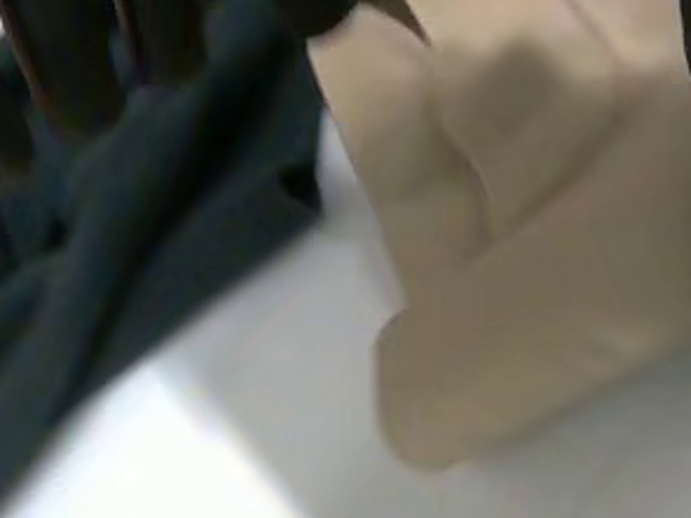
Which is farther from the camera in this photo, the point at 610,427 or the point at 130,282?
the point at 130,282

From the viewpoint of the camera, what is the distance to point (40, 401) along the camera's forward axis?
21.9cm

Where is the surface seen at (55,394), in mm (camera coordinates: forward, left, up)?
(220, 71, -33)

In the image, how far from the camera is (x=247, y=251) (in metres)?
0.21

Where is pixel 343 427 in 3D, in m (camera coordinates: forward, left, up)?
(0.174, 0.001, -0.032)

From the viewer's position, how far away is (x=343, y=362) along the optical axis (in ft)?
0.60

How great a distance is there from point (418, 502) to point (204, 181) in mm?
105

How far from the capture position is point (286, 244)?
0.703 feet

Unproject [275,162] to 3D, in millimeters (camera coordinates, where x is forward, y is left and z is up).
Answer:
(218, 17, 23)

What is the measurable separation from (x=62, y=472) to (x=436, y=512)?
0.11m

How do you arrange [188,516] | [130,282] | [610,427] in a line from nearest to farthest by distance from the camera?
[610,427], [188,516], [130,282]

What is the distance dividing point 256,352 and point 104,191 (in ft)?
0.19

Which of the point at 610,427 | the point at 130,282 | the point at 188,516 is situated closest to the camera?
the point at 610,427

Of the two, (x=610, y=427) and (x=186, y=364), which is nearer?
(x=610, y=427)

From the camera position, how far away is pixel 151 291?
22.2 centimetres

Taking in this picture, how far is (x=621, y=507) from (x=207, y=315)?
0.375 feet

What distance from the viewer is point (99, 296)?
0.22 m

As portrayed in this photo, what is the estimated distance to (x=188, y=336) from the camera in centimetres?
21.9

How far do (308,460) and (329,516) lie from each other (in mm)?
14

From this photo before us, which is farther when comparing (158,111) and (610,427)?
(158,111)

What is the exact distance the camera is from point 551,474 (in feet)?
0.47

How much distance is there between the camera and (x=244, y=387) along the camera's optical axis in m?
0.20
